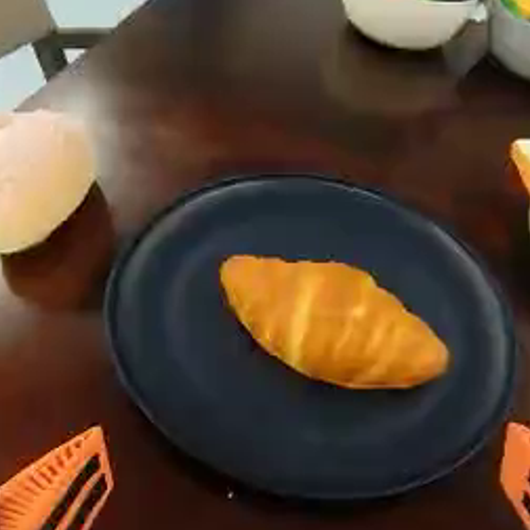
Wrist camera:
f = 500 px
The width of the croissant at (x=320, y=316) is 6.7cm.
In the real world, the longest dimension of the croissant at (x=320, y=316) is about 11.3cm.
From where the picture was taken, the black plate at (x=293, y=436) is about 26.8cm away.
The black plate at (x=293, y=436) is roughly 24.3cm across.
